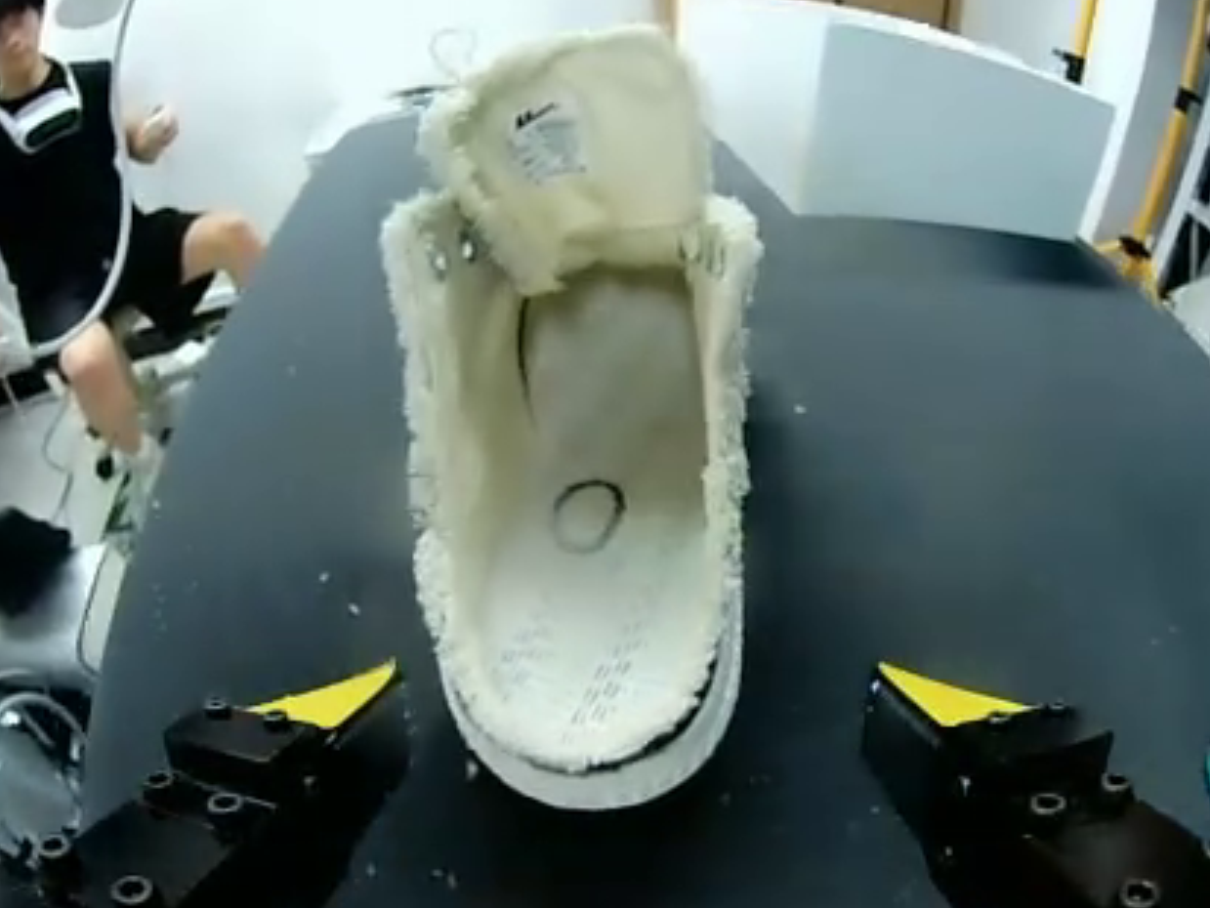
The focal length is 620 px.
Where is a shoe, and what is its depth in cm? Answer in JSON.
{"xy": [572, 270], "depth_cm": 21.4}
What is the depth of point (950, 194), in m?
0.394
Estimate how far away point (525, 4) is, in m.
1.134
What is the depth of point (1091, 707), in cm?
15.5
